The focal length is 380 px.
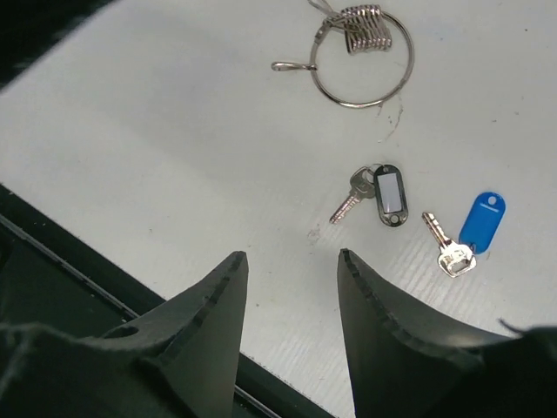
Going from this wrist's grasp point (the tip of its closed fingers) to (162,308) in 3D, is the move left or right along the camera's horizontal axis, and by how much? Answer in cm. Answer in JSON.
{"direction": "left", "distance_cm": 3.3}

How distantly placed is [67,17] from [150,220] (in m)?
0.243

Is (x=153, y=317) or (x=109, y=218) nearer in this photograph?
(x=153, y=317)

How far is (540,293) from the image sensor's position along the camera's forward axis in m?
0.261

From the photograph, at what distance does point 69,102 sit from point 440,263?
36.7 centimetres

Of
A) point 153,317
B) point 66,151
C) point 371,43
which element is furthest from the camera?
point 66,151

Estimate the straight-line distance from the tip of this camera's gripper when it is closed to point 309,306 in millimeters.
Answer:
164

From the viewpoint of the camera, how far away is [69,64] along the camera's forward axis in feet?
1.225

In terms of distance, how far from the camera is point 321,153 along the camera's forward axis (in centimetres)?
30.7

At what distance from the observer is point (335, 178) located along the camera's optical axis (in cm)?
30.3

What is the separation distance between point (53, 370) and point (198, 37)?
35.3 centimetres

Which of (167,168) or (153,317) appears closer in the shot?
(153,317)

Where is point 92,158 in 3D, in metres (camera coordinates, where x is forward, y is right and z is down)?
(0.359, -0.174, -0.047)

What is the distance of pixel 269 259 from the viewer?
311 mm

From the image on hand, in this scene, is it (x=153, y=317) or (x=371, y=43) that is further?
(x=371, y=43)

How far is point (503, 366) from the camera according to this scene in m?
0.037

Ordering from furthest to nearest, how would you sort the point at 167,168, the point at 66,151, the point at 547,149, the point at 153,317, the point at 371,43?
the point at 66,151 > the point at 167,168 > the point at 371,43 > the point at 547,149 > the point at 153,317

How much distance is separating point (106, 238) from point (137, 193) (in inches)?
1.99

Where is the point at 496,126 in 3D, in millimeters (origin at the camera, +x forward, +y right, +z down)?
(277, 165, -62)

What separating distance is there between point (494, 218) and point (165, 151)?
276 millimetres

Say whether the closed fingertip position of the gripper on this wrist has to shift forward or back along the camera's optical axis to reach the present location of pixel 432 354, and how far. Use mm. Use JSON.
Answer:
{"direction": "back", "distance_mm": 102}

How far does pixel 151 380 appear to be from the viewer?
0.052 metres

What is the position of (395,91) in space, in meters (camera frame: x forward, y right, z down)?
(0.295, 0.093, -0.093)

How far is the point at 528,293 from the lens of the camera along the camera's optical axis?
0.863 feet

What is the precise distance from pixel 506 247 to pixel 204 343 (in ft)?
0.870

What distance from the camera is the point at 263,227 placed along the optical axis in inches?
12.39

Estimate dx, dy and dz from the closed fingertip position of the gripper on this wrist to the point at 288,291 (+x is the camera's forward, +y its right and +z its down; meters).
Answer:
(0.157, 0.003, 0.048)
